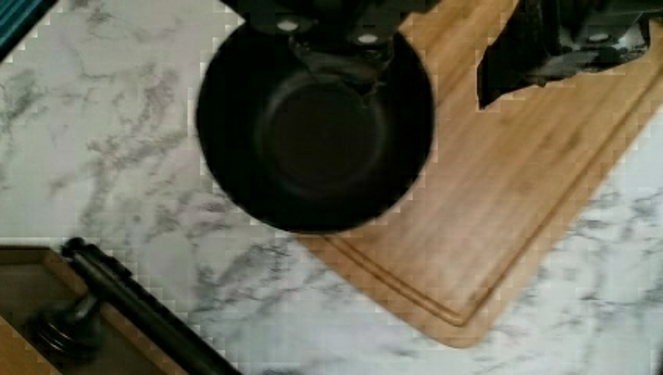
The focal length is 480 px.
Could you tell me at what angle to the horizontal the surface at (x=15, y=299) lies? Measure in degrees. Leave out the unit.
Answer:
90
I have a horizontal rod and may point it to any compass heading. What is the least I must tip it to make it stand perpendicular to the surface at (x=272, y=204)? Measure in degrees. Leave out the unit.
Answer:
24
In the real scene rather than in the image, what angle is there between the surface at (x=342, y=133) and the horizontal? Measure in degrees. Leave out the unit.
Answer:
1
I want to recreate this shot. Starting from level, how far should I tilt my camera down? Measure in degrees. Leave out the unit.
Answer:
80
